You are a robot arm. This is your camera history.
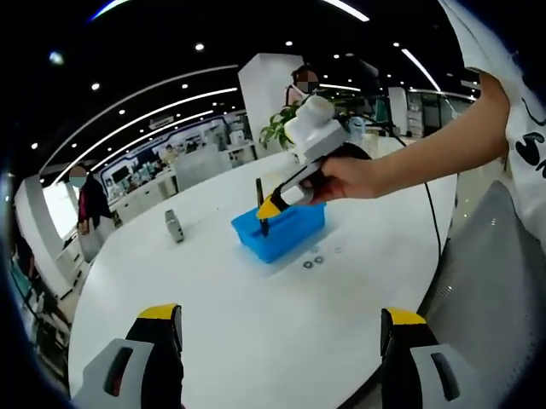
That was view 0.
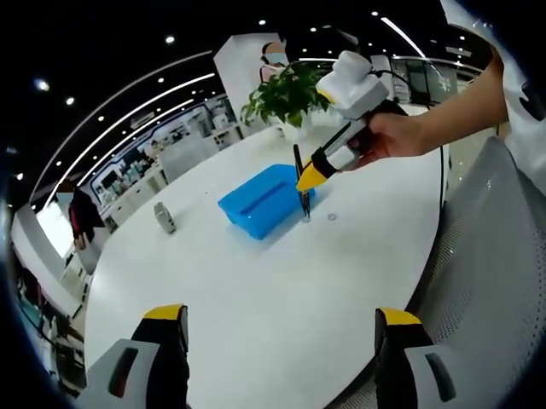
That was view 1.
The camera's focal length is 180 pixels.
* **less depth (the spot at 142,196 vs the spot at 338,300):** The spot at 338,300
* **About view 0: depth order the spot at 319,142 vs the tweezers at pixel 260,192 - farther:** The tweezers at pixel 260,192
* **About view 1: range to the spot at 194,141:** 1.47 meters
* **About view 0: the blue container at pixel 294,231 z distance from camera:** 0.33 meters
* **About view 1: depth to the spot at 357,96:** 0.15 meters
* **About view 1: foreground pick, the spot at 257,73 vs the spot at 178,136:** The spot at 257,73
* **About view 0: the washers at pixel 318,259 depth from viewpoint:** 0.30 meters
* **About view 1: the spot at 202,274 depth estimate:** 0.28 meters
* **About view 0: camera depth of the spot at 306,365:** 0.15 meters
